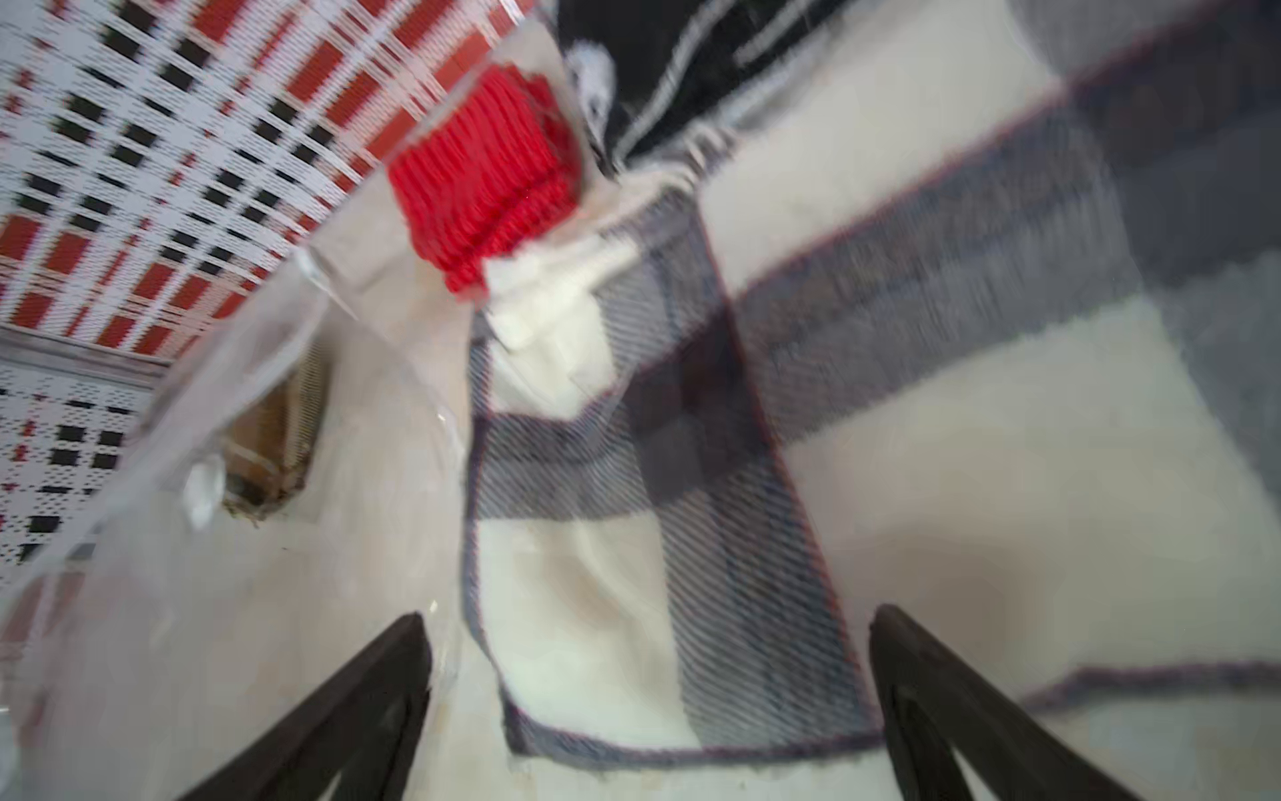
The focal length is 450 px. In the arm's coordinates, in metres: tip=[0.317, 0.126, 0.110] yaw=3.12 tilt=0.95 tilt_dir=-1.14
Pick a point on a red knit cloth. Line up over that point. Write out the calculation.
Red knit cloth: at (487, 179)
Going straight down, the gripper lands at: (735, 629)
Offset right in the image ≈ -0.146 m
Offset up in the image ≈ 0.233 m
Image right, in the arm's axes = (cos(yaw), sin(yaw)) = (cos(3.12), sin(3.12)) = (-1.000, 0.022)
Image up, in the arm's axes = (-sin(yaw), cos(yaw)) = (-0.022, -1.000)
Move = offset right * image right + offset up * image up = -0.146 * (-1.000, 0.022) + 0.233 * (-0.022, -1.000) = (0.141, -0.236) m
Goal = tip + move = (0.317, 0.126) + (0.141, -0.236) = (0.458, -0.110) m
Distance to move = sqrt(0.141^2 + (-0.236)^2) = 0.275 m
Lined up before the move (within 0.02 m)? 0.275 >= 0.02, so no
